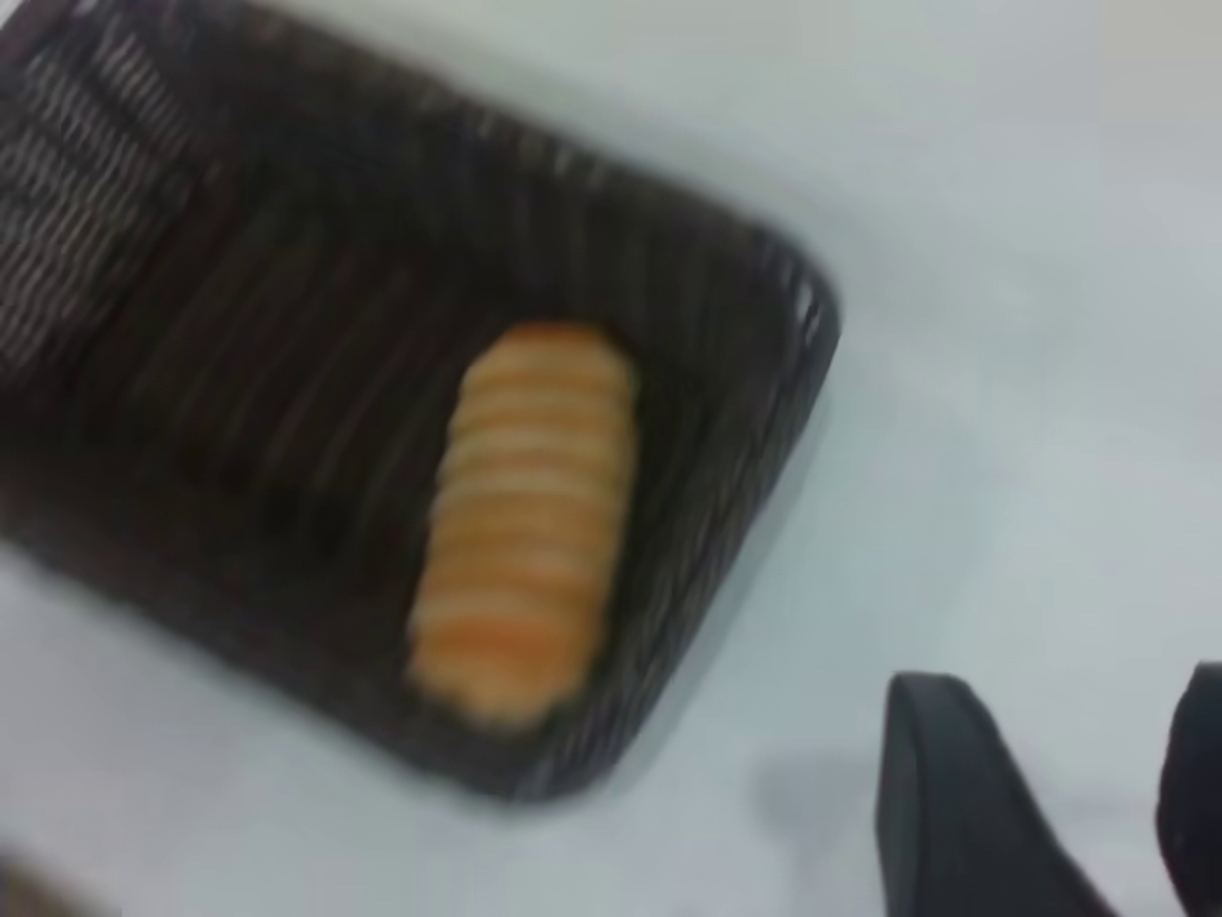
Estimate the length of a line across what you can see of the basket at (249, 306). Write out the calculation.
True size ≈ 18.6 cm
Edges: (213, 652), (462, 94)
Size in pixels = √((462 - 213)² + (652 - 94)²) = 611 px
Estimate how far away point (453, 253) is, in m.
0.452
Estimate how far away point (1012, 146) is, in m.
0.458
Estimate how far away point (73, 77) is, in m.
0.409
